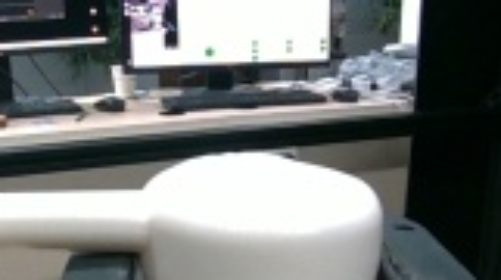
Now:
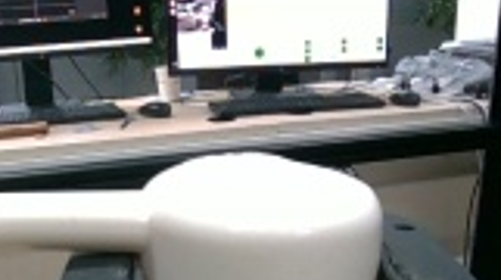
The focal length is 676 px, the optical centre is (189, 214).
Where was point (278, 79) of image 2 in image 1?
[228, 78]
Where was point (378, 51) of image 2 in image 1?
[321, 51]
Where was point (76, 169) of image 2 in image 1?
[30, 150]
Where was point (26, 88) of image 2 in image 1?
out of view
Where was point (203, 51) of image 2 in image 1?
[156, 50]
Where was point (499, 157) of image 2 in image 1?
[425, 145]
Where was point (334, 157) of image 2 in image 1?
[277, 144]
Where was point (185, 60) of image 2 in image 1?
[139, 58]
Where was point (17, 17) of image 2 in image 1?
out of view
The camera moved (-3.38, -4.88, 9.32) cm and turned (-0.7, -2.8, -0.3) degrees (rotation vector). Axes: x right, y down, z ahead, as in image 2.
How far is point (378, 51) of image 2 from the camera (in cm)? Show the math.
In image 1: (321, 51)
Lens distortion: small
With the camera's turn undone = (321, 51) rotated by (0.7, 2.8, 0.3) degrees = (357, 41)
Shift in x = 357 - 378 = -21 px
Pixels from centre = 357 - 189 = 168 px
Depth = (focal length × move right - pixels from centre × move ahead) / shift = (676 × (-3.38) - 168 × 9.32) / (-21) = (-2284.88 - 1565.76) / (-21) = -3850.64 / (-21) = 183.4 cm
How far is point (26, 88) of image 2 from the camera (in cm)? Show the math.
In image 1: out of view, so can't triangulate
Depth ≈ 178.9 cm
